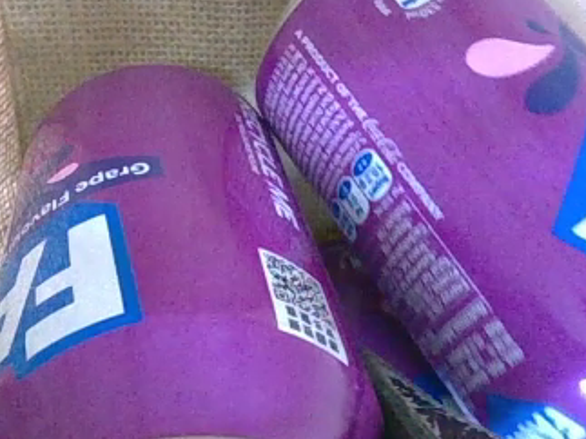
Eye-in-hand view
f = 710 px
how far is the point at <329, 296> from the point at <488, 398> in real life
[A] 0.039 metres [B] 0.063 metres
A
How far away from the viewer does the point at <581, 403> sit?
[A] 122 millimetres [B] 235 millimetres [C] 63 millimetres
A
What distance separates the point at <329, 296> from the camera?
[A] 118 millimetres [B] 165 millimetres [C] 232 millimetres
A
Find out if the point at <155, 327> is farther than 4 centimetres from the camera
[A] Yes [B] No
A
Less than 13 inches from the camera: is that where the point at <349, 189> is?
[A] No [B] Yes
B
